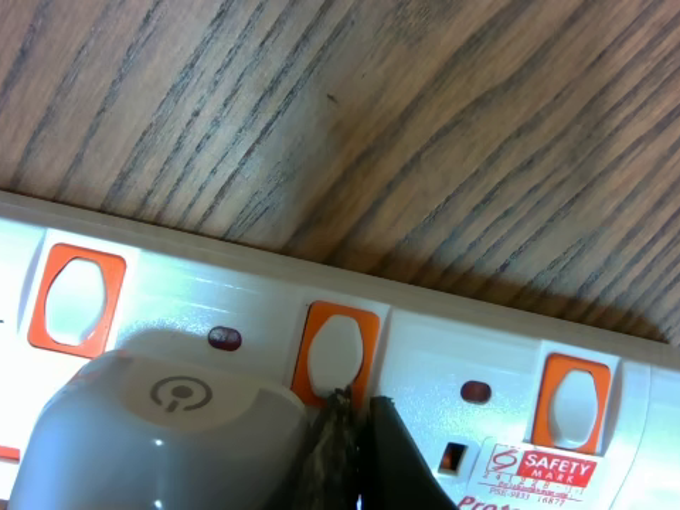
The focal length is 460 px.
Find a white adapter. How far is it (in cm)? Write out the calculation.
Position in the image: (160, 424)
Edge pixels: (33, 429), (308, 429)
Size in the image = 308 - 33 = 275 px
Actual size: about 4.4 cm
Distance from the camera = focal length * actual size / size in the image = 460 * 4.4 / 275 = 7.4 cm
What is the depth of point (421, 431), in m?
0.100
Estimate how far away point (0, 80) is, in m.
0.102
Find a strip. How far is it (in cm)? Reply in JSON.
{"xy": [485, 353], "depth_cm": 10.1}
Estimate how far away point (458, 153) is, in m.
0.109
